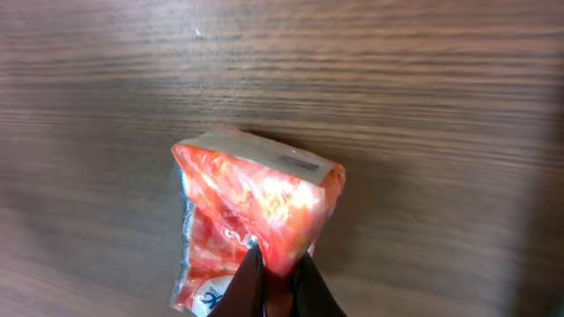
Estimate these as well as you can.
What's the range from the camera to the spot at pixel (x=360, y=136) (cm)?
10.3 centimeters

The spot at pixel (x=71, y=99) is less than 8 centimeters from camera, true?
No

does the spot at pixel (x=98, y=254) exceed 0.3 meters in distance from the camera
No

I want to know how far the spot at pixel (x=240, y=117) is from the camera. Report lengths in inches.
4.6 inches

